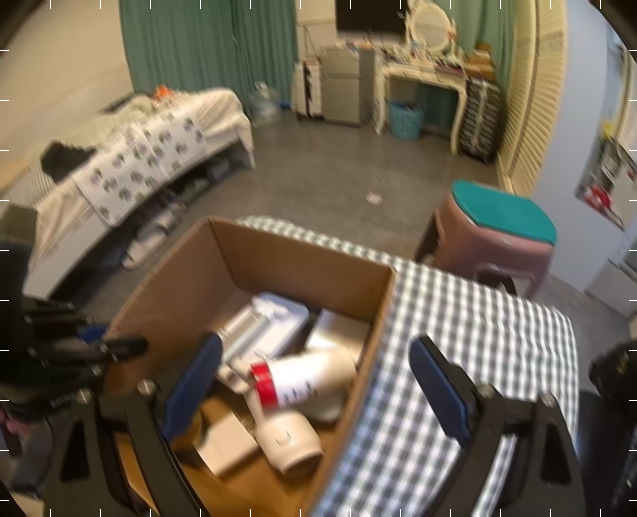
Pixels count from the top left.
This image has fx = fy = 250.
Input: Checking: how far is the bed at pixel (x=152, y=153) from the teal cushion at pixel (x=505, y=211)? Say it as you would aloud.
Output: One hundred forty centimetres
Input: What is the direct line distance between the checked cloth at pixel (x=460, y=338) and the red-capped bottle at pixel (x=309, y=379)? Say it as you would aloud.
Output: Nineteen centimetres
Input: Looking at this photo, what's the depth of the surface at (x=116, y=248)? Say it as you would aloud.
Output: One hundred thirteen centimetres
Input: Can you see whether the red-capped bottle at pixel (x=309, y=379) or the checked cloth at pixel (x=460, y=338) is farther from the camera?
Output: The checked cloth
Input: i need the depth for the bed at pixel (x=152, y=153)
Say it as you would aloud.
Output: Ninety-six centimetres
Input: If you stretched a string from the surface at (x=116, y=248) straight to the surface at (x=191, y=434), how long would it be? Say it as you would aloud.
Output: One hundred forty-eight centimetres
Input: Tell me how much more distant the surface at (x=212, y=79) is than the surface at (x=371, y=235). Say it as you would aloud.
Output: One hundred thirty-one centimetres
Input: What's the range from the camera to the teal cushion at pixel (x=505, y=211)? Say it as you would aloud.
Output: Forty-eight centimetres
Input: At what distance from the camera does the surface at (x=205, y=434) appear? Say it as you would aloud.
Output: Sixteen centimetres
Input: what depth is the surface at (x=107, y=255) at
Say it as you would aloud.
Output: One hundred ten centimetres
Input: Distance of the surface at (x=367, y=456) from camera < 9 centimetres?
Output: No
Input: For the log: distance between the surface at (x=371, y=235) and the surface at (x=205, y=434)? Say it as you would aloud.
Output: One hundred six centimetres
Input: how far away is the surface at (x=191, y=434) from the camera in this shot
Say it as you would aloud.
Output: Fifteen centimetres
